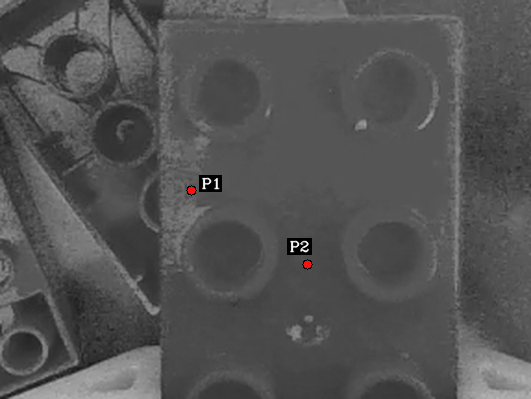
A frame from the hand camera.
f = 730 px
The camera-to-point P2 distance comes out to seventy-four millimetres.
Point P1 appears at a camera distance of seventy-three millimetres.
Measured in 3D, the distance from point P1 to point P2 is fourteen millimetres.
